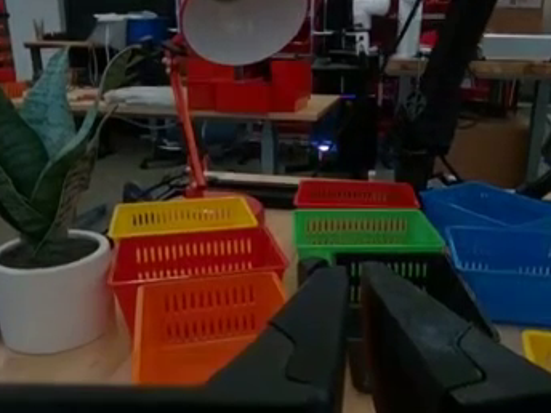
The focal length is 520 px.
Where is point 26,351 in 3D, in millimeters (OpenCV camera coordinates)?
(-213, 125, 462)

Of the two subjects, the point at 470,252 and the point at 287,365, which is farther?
the point at 470,252

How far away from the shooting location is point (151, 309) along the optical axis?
0.44 meters

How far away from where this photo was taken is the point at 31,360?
452 millimetres

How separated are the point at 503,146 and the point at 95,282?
6.541 feet

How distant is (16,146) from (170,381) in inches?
8.66

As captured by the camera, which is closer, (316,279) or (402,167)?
(316,279)

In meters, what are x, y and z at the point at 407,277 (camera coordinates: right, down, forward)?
(0.135, 0.073, 0.521)

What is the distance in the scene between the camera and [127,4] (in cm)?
446.0

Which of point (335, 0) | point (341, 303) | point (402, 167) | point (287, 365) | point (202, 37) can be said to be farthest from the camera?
point (335, 0)

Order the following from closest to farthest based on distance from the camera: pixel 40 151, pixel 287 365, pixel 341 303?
pixel 287 365, pixel 341 303, pixel 40 151

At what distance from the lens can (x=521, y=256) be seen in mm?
605

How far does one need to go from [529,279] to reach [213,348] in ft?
0.95

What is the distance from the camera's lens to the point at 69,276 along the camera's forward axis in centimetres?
44.5

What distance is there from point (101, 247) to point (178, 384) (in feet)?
0.50

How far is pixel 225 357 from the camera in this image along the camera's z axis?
1.427 ft

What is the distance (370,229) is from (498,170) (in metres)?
1.70

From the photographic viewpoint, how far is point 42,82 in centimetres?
45.1

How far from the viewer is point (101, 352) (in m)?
0.46

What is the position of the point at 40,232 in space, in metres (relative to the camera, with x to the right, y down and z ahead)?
(-0.194, 0.022, 0.445)

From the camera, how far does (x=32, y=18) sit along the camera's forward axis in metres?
4.58

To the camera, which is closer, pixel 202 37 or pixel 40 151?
pixel 40 151

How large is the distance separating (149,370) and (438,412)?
344 millimetres
